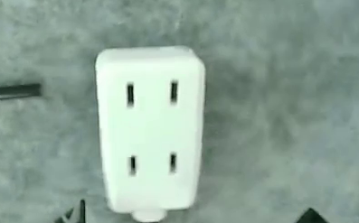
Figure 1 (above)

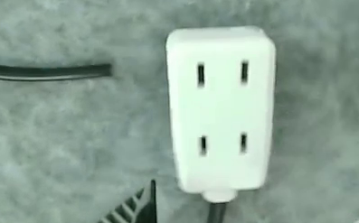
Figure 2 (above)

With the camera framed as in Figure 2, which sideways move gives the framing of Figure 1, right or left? right
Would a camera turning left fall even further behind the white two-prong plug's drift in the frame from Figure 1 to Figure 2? yes
